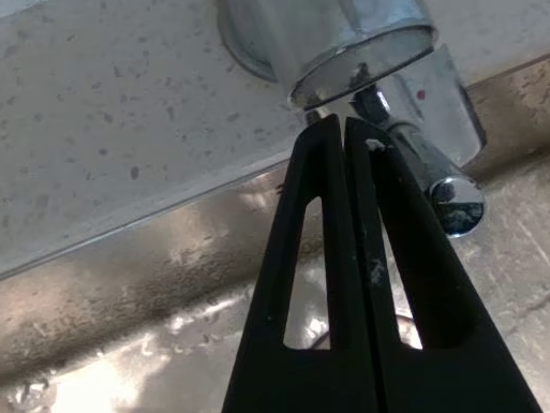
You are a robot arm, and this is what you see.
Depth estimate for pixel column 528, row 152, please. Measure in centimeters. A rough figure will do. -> 40
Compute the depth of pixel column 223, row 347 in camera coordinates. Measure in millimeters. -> 411
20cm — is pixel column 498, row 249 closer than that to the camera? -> no
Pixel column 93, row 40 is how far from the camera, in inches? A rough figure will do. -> 9
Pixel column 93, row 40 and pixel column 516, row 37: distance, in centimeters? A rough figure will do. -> 15
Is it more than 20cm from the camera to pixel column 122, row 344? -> yes
